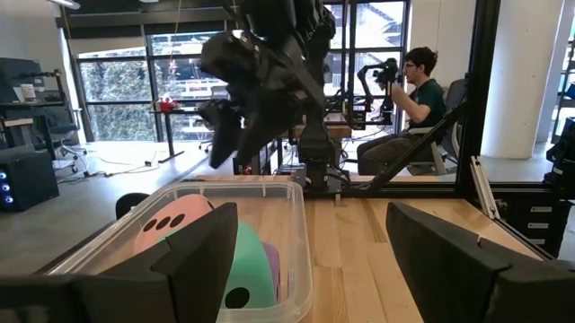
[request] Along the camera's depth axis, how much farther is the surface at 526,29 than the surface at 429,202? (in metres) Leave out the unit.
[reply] 2.711
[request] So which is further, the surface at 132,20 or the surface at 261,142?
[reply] surface at 132,20
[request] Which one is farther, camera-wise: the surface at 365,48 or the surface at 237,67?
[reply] surface at 365,48
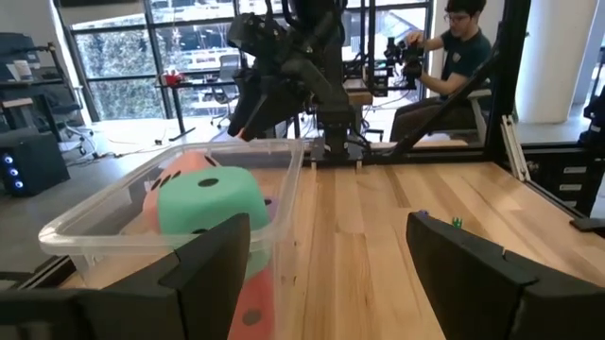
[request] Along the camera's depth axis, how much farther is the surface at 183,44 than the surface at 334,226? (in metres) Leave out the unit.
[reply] 3.640
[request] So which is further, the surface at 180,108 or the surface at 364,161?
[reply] surface at 180,108
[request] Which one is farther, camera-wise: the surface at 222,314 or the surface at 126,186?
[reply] surface at 126,186
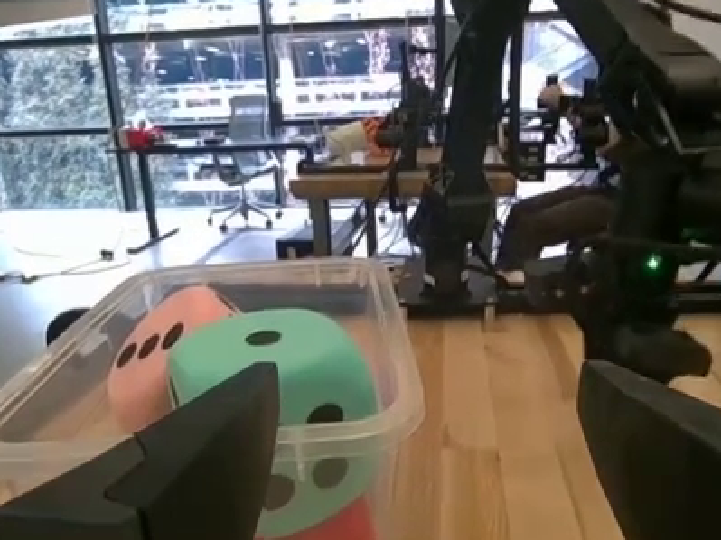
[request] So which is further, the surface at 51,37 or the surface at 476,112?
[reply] surface at 51,37
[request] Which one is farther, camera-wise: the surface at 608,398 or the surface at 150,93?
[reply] surface at 150,93
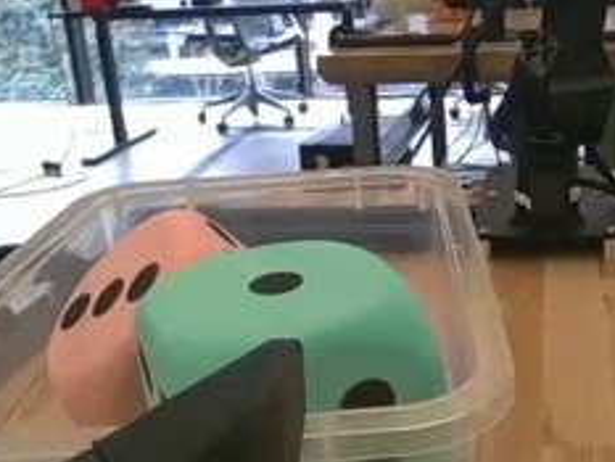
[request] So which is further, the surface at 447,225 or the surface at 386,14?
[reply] surface at 386,14
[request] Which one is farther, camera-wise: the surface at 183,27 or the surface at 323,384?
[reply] surface at 183,27
